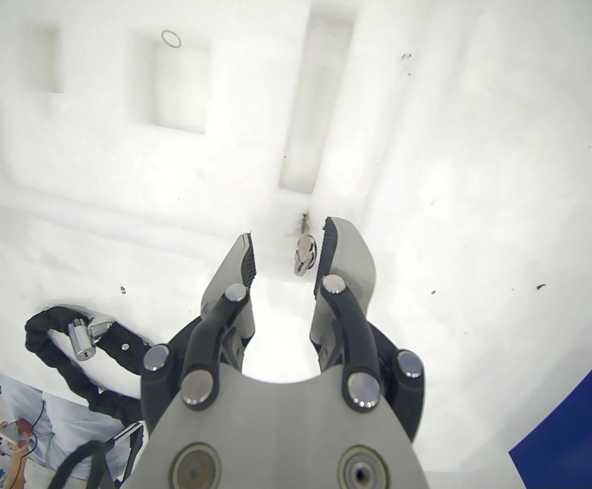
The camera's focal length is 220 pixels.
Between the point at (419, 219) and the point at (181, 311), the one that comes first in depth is the point at (419, 219).
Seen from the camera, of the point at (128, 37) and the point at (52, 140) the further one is the point at (52, 140).
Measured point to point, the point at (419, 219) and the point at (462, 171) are 0.044 meters apart.
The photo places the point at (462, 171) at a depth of 0.151 meters.
